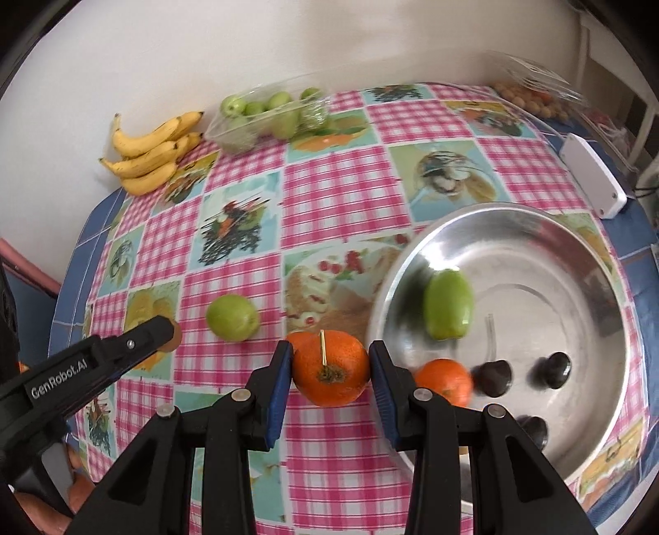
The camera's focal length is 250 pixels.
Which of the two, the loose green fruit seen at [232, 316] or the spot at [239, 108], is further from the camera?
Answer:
the spot at [239, 108]
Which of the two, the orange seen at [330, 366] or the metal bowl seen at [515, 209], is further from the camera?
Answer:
the metal bowl
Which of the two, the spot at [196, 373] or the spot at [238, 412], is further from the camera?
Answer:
the spot at [196, 373]
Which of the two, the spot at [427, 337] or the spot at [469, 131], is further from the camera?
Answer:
the spot at [469, 131]
